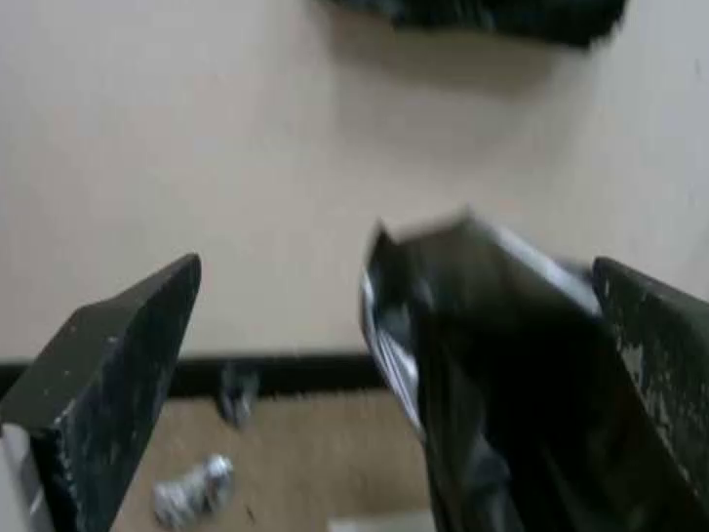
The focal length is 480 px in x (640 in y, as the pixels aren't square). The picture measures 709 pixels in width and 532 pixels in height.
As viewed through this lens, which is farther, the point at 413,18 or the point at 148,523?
the point at 148,523

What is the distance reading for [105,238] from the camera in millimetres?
537

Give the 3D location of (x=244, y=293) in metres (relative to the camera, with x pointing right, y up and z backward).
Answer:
(-0.138, -0.026, -0.600)

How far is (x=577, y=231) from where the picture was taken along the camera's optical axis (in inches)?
25.07

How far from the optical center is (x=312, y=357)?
66.2cm

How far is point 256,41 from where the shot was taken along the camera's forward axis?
18.61 inches

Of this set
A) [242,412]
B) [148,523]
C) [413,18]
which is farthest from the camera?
[242,412]

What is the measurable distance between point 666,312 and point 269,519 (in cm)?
52.3

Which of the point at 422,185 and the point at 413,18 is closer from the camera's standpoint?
the point at 413,18

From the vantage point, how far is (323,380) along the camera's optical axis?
673mm

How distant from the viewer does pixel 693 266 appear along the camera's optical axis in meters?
0.69

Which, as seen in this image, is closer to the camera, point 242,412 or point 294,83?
point 294,83

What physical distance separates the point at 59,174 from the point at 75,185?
1.6 centimetres

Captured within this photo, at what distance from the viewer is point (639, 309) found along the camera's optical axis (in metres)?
0.10

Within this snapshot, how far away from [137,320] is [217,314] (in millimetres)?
534

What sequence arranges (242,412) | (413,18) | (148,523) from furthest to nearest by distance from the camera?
(242,412)
(148,523)
(413,18)

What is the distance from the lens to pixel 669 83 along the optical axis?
56.1cm

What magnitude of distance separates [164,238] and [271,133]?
0.519ft

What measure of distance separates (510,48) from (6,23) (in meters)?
0.49

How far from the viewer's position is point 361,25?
1.592 ft

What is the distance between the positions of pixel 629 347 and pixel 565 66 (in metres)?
0.50

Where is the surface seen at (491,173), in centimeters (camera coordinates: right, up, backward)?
(16.6, 8.4, -57.9)

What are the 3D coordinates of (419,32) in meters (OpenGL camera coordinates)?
(0.068, 0.182, -0.499)
